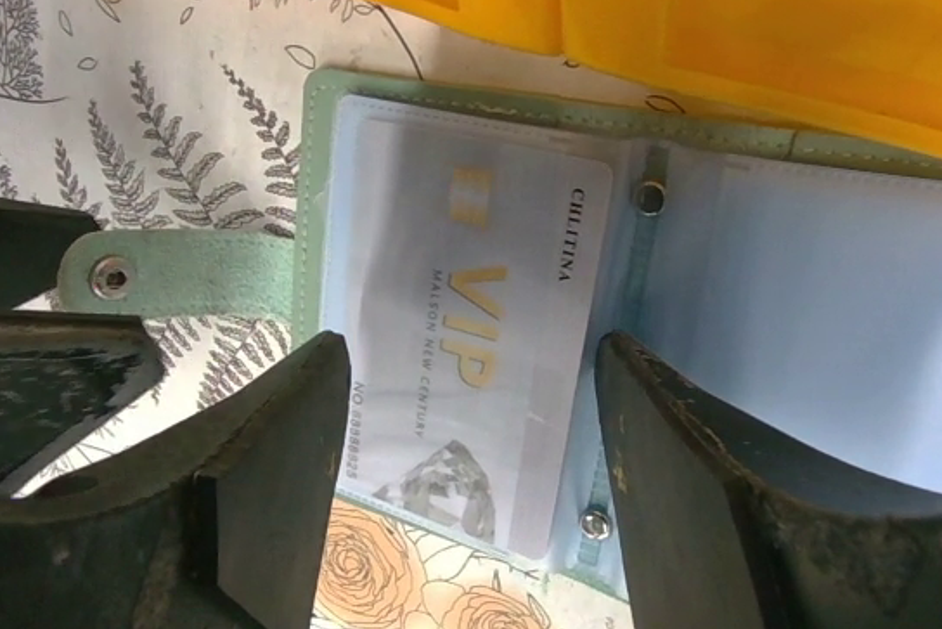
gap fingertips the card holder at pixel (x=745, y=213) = 5.8 cm
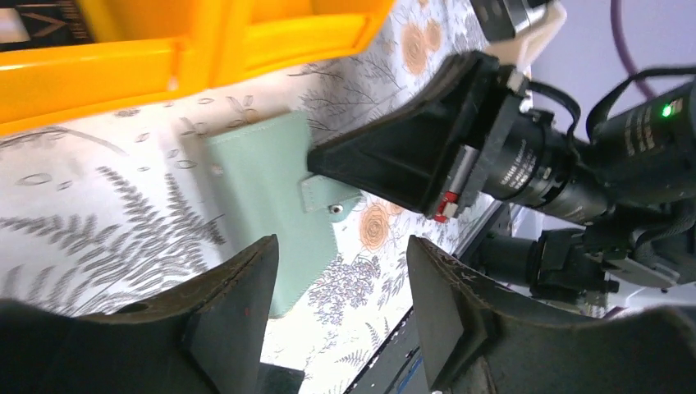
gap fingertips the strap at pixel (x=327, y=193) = 8.8 cm
